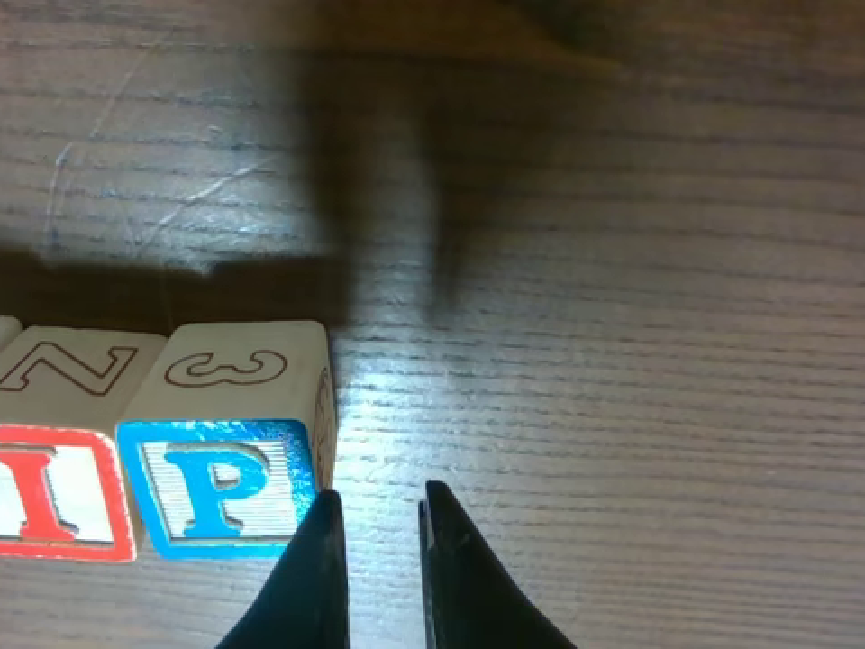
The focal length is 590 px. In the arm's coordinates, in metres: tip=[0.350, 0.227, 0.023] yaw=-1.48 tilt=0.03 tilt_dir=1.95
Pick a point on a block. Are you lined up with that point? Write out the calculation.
Block: pixel (226, 431)
Spot straight below the gripper: (372, 422)
Gap right in the image ~ -0.021 m
Gap up in the image ~ 0.020 m
Image right, in the arm's axes = (cos(yaw), sin(yaw)) = (cos(-1.48), sin(-1.48)) = (0.091, -0.996)
Image up, in the arm's axes = (-sin(yaw), cos(yaw)) = (0.996, 0.091)
Move = gap right * image right + gap up * image up = -0.021 * (0.091, -0.996) + 0.020 * (0.996, 0.091) = (0.018, 0.023) m
New position = tip + move = (0.350, 0.227) + (0.018, 0.023) = (0.368, 0.250) m
Length of the move = sqrt(0.018**2 + 0.023**2) = 0.029 m
Lined up (within 0.02 m)? 0.029 >= 0.02, so no
